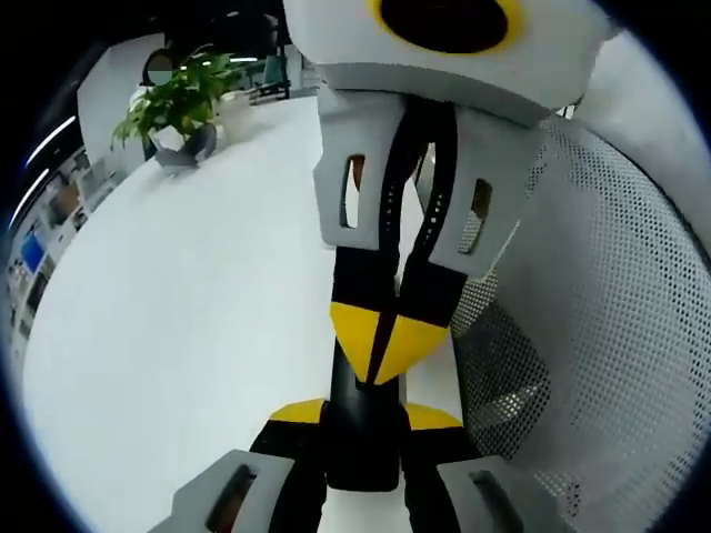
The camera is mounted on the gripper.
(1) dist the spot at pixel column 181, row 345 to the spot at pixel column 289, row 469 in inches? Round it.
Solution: 6in
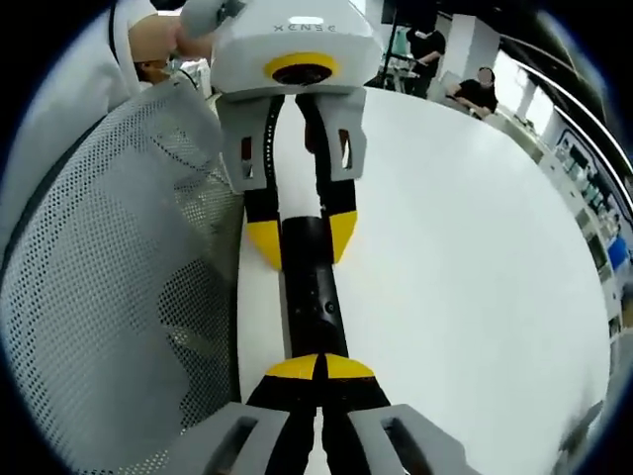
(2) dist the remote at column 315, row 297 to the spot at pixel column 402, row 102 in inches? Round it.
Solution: 26in
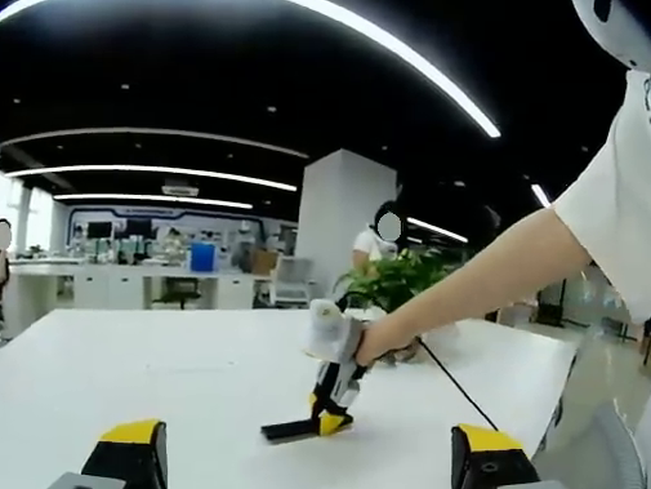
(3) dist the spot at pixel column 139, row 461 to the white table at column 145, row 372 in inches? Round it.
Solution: 21in
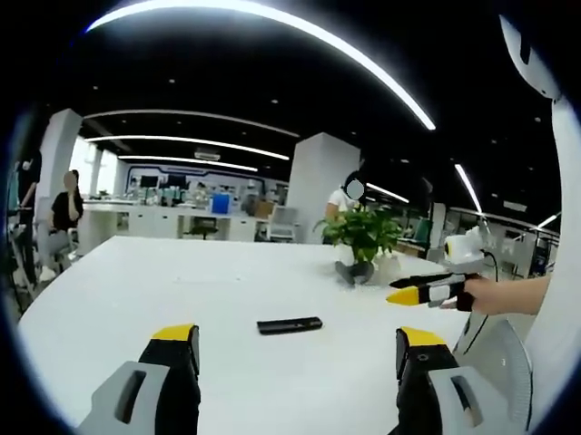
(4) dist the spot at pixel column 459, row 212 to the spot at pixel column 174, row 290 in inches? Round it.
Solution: 211in
